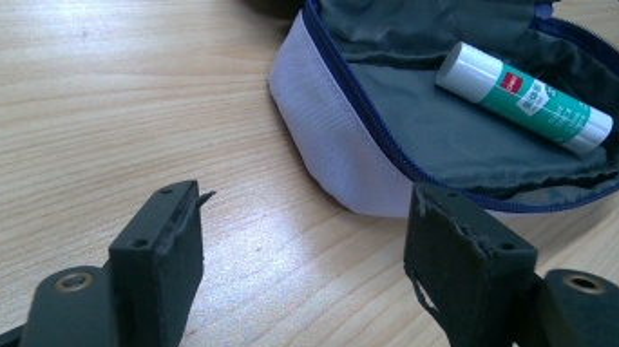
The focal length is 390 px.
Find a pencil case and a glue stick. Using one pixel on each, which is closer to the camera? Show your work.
Pencil case: at (335, 67), depth ≈ 15.6 cm
Glue stick: at (476, 76), depth ≈ 21.5 cm
Depths: 15.6 < 21.5
Closer to the camera: pencil case
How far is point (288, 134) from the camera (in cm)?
18.6
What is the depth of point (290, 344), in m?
0.136
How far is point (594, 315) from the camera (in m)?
0.063
